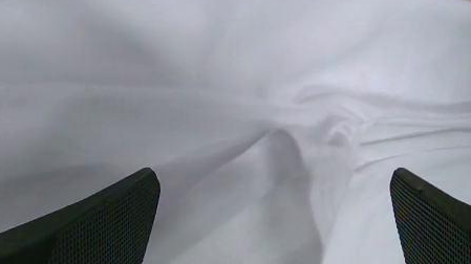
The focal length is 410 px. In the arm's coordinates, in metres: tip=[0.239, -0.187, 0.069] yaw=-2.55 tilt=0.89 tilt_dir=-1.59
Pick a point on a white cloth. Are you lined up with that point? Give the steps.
White cloth: pixel (124, 42)
Going straight down, the gripper lands at: (210, 150)
Offset right in the image ≈ -0.036 m
Offset up in the image ≈ 0.049 m
Image right, in the arm's axes = (cos(yaw), sin(yaw)) = (cos(-2.55), sin(-2.55)) = (-0.830, -0.558)
Image up, in the arm's axes = (-sin(yaw), cos(yaw)) = (0.558, -0.830)
Move = offset right * image right + offset up * image up = -0.036 * (-0.830, -0.558) + 0.049 * (0.558, -0.830) = (0.057, -0.021) m
New position = tip + move = (0.239, -0.187) + (0.057, -0.021) = (0.296, -0.208) m
Length of the move = sqrt(0.057^2 + (-0.021)^2) = 0.061 m
Lined up (within 0.02 m)? 0.061 >= 0.02, so no
